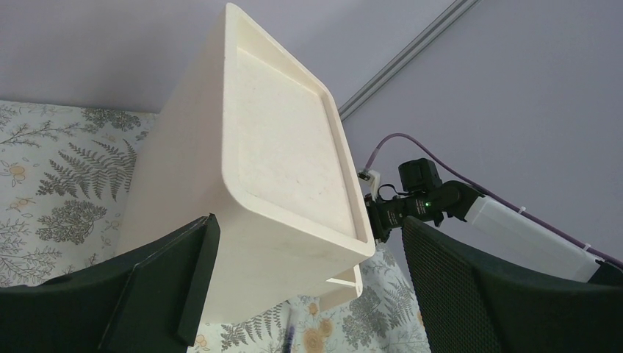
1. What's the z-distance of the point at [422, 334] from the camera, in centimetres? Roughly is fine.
roughly 73 cm
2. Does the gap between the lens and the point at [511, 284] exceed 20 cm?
no
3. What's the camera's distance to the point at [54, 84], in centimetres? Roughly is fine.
roughly 42 cm
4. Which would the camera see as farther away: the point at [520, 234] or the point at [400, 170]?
the point at [400, 170]
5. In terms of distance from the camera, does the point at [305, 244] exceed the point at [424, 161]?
no
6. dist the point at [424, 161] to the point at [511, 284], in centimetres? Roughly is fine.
roughly 58 cm
